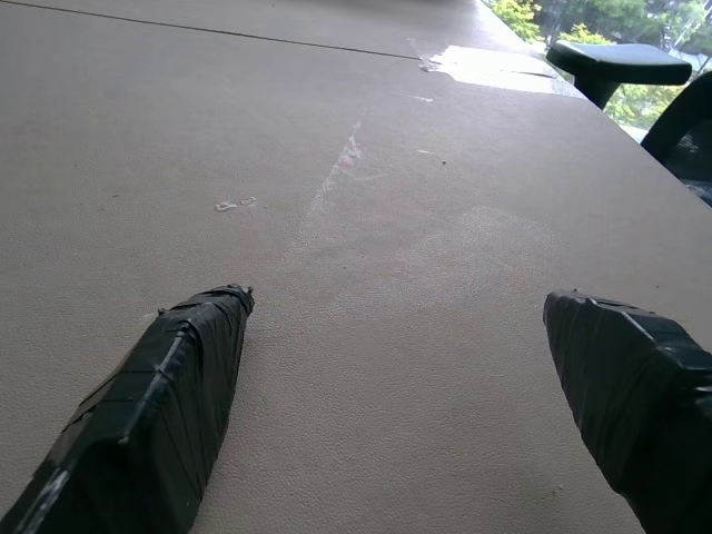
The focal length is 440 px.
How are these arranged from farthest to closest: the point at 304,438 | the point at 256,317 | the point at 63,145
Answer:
the point at 63,145 > the point at 256,317 > the point at 304,438

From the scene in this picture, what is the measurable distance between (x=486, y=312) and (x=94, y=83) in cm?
19.0

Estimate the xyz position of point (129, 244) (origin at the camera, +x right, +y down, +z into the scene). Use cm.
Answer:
(-6.4, -0.7, 12.7)

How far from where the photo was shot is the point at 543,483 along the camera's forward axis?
96mm

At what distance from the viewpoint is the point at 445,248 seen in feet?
0.503

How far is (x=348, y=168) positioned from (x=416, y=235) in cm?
4.5

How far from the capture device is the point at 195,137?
6.88 inches

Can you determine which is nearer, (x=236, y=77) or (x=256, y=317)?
(x=256, y=317)

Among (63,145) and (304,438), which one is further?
(63,145)

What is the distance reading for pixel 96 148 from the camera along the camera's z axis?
157mm

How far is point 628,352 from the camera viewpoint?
0.072 m

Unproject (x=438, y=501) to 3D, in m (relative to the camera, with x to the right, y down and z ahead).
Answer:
(0.018, 0.049, 0.091)

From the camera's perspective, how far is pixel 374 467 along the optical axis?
9.4cm

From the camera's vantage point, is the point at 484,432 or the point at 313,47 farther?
the point at 313,47

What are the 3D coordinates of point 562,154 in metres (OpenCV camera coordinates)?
(0.118, -0.062, 0.242)

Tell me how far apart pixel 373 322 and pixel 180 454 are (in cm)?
6.9

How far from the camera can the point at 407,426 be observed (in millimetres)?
102

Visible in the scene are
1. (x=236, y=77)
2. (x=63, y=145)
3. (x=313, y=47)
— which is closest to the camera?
(x=63, y=145)

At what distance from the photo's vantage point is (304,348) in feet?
0.371

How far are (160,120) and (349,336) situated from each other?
0.126 meters

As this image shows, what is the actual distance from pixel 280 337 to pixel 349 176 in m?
0.085

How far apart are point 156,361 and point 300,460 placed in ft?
0.142

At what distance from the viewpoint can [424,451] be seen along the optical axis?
0.099 meters
